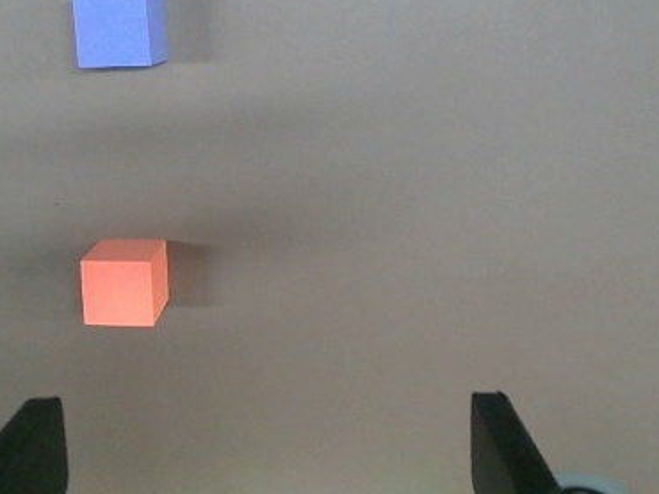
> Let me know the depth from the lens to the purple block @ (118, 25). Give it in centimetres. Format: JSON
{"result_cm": 54.6}
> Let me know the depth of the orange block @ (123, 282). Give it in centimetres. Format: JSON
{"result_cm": 60.2}
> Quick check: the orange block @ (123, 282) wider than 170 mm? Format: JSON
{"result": false}
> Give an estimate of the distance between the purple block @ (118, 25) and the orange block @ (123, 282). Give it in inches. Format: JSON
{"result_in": 8.7}
